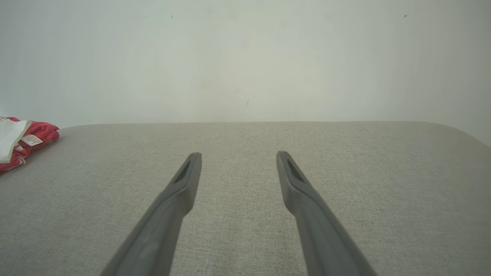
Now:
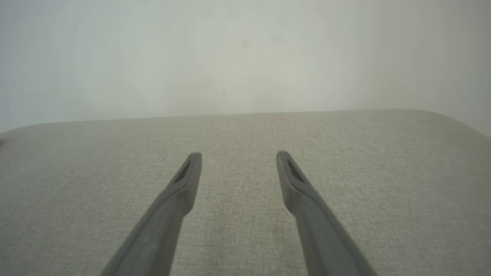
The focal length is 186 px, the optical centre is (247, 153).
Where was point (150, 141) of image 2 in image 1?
[191, 142]
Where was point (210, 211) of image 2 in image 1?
[248, 196]
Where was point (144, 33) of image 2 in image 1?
[182, 50]
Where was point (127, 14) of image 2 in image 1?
[169, 34]
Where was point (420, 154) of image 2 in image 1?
[424, 160]
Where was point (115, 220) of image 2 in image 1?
hidden
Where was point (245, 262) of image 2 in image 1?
[278, 231]
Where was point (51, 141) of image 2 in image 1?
[106, 139]
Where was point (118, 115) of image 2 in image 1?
[153, 120]
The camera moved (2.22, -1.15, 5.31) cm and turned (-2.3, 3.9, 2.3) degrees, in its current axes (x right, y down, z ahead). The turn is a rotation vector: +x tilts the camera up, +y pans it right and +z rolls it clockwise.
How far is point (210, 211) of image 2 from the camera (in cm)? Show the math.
Same point in image 1: (248, 196)
Lens distortion: small
Corrected for the turn = (248, 196) rotated by (2.3, -3.9, -2.3) degrees = (237, 188)
Shift in x = 237 - 210 = 27 px
Pixels from centre = 237 - 247 = -10 px
Depth = (focal length * move right - pixels from centre * move ahead) / shift = (186 * 2.22 - (-10) * 5.31) / 27 = (412.92 - (-53.1)) / 27 = 466.02 / 27 = 17.3 cm
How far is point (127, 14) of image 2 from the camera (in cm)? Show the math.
Same point in image 1: (169, 34)
Lens distortion: too large to triangulate
Estimated depth: about 42.8 cm
